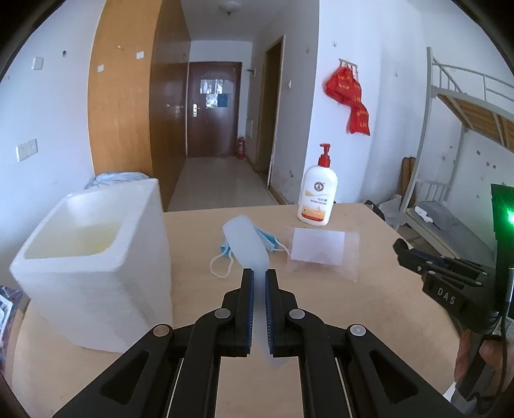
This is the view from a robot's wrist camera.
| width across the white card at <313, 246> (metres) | 0.060 |
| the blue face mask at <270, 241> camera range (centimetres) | 36.9 |
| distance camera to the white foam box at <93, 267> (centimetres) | 10.3 |
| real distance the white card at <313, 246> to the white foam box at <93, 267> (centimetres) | 32.1 |
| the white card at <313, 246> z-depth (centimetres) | 34.0 |
